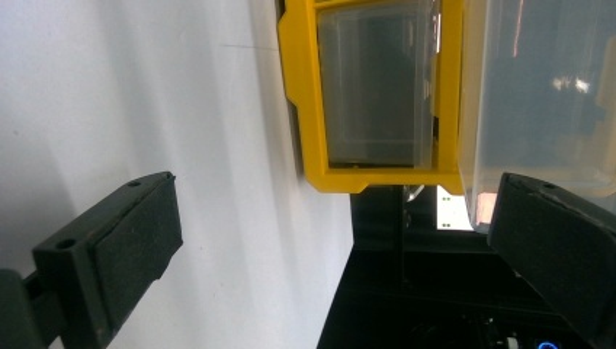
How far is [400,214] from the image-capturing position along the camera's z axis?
132.1 cm

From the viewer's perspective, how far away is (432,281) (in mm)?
1204

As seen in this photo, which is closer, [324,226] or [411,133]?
[411,133]

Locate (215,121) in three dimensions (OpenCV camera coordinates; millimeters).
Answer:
(-45, -26, 156)

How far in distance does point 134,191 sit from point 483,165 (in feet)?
0.65

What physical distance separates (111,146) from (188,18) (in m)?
0.07

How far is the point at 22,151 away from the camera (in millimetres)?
79

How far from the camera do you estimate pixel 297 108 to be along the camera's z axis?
238mm

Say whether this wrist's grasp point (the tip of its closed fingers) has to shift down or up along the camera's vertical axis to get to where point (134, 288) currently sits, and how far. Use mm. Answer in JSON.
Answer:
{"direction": "down", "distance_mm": 18}

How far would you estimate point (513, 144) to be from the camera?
19.6cm

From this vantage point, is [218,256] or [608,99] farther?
[608,99]

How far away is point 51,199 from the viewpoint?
85mm

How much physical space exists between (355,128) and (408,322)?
1175 mm

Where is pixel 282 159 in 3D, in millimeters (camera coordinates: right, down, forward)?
(-18, -11, 234)

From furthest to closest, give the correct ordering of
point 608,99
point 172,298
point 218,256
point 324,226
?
point 324,226, point 608,99, point 218,256, point 172,298

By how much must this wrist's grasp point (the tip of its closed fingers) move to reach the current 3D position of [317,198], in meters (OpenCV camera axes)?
(0.001, 0.018, 0.208)

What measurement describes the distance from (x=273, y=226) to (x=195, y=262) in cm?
8.3

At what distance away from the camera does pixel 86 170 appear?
0.09 meters

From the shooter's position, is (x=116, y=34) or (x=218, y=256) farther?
(x=218, y=256)

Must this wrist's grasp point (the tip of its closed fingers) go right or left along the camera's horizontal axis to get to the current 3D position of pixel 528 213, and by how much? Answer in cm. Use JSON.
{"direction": "right", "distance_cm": 4.6}

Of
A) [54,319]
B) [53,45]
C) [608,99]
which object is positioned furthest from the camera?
[608,99]

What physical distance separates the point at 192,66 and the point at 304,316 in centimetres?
23.0

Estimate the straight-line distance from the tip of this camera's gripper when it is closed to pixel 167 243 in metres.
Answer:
0.06

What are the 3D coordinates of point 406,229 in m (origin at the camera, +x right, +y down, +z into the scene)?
(0.430, 0.239, 1.377)

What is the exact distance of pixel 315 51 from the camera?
0.23 metres

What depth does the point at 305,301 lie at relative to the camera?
28.4 centimetres

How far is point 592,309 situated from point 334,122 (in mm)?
198
